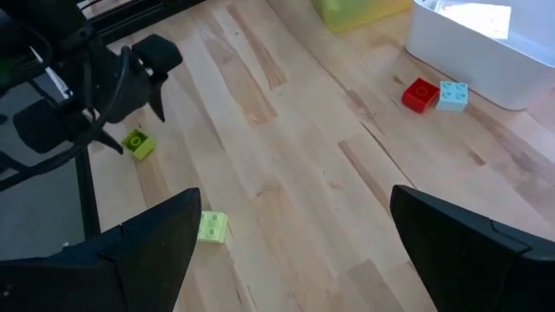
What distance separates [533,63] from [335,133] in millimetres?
216

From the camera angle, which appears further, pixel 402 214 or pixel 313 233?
pixel 313 233

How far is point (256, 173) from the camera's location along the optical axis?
1.188 ft

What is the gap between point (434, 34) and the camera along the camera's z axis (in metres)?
0.358

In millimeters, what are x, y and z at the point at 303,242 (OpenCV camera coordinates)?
(30, 97, 314)

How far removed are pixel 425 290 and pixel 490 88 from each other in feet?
0.841

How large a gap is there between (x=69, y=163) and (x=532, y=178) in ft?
1.981

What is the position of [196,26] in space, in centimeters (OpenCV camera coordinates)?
(-14.9, -23.9, 52.4)

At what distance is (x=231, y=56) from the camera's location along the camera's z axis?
0.470 meters

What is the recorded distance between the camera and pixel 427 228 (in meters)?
0.086

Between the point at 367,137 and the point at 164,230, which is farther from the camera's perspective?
the point at 367,137

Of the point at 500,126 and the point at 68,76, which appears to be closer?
the point at 68,76

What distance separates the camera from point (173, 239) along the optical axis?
0.271ft

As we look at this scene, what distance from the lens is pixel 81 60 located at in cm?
27.2

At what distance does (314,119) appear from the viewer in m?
0.388

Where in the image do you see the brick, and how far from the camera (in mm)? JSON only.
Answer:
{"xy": [135, 143], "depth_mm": 399}

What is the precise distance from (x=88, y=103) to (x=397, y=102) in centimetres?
36.5

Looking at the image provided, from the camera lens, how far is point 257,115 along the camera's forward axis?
0.404 meters
